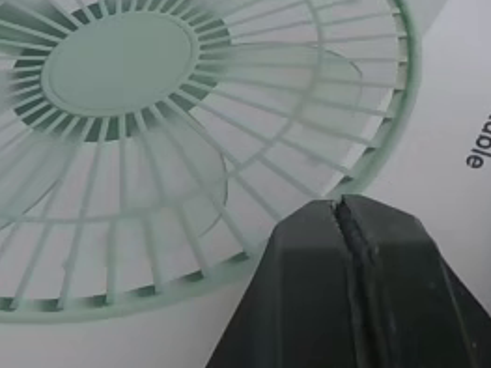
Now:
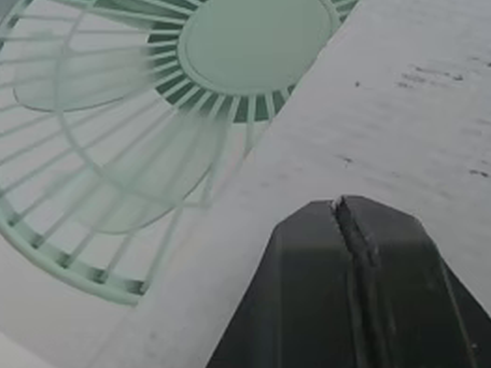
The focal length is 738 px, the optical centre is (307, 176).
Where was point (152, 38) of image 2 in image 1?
[18, 63]
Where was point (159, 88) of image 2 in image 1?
[18, 110]
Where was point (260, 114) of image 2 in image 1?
[111, 135]
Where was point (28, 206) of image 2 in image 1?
out of view
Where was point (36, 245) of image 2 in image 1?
out of view
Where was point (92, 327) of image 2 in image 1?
out of view
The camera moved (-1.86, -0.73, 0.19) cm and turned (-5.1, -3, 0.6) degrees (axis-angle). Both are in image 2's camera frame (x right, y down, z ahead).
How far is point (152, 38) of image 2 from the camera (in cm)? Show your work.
Same point in image 1: (18, 63)
Lens distortion: small
Without the rotation = (18, 63) rotated by (5.1, 3, -0.6) degrees = (56, 0)
Disparity in x = 56 − 152 = -96 px
Pixels from centre = 56 − 307 = -251 px
Depth = (focal length × move right − pixels from centre × move ahead) / disparity = (738 × (-1.86) − (-251) × 0.19) / (-96) = (-1372.68 − (-47.69)) / (-96) = -1324.99 / (-96) = 13.8 cm
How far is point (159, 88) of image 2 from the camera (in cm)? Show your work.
Same point in image 1: (18, 110)
Lens distortion: small
Without the rotation = (18, 110) rotated by (5.1, 3, -0.6) degrees = (58, 48)
Disparity in x = 58 − 159 = -101 px
Pixels from centre = 58 − 307 = -249 px
Depth = (focal length × move right − pixels from centre × move ahead) / disparity = (738 × (-1.86) − (-249) × 0.19) / (-101) = (-1372.68 − (-47.31)) / (-101) = -1325.37 / (-101) = 13.1 cm
